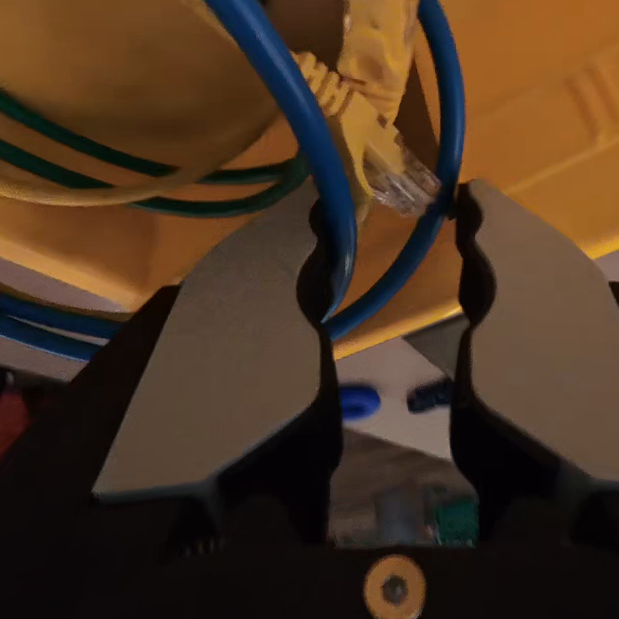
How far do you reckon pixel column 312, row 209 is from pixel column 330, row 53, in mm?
66 millimeters
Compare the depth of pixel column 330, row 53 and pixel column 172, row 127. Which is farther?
pixel column 172, row 127
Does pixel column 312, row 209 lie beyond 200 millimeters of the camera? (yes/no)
no
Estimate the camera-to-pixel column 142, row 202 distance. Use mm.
200 millimeters
